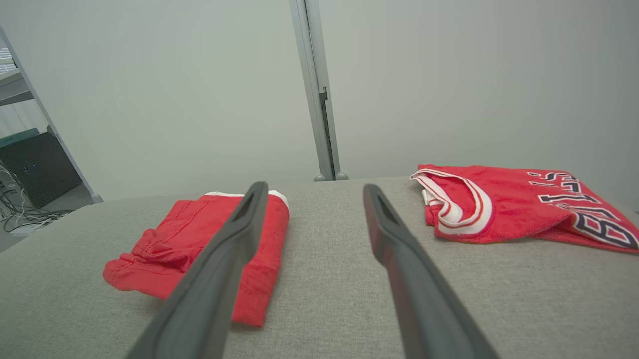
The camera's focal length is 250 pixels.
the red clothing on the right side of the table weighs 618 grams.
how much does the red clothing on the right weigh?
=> the red clothing on the right weighs 618 grams.
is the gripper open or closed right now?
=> it's open
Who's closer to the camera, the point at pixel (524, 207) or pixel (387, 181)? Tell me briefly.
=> That would be the point at pixel (524, 207).
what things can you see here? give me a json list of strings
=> ["folded red cloth with a white edge", "red cloth with lettering", "gripper fingers", "grey table surface", "pale partition panels", "metal post", "dark box-like object", "cables"]
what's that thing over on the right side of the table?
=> it's a red piece of clothing with white-edged lettering and a striped trim.
